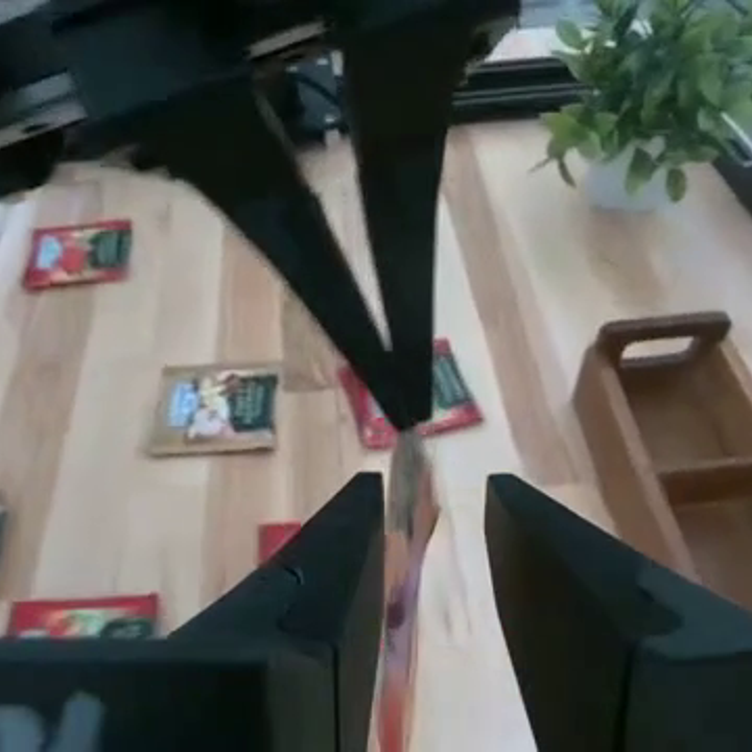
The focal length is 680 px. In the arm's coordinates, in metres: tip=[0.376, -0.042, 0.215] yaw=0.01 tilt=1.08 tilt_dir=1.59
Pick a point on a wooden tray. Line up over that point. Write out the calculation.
Wooden tray: pixel (713, 502)
Spot straight below the gripper: below the picture
Offset right in the picture ≈ 0.163 m
Offset up in the picture ≈ 0.123 m
Picture right, in the arm's axes = (cos(yaw), sin(yaw)) = (cos(0.01), sin(0.01)) = (1.000, 0.010)
Picture up, in the arm's axes = (-sin(yaw), cos(yaw)) = (-0.010, 1.000)
Move = offset right * picture right + offset up * picture up = 0.163 * (1.000, 0.010) + 0.123 * (-0.010, 1.000) = (0.162, 0.125) m
Target = tip + move = (0.376, -0.042) + (0.162, 0.125) = (0.538, 0.083) m
Length of the move = sqrt(0.162^2 + 0.125^2) = 0.205 m
Lined up before the move (within 0.02 m)? 0.205 >= 0.02, so no
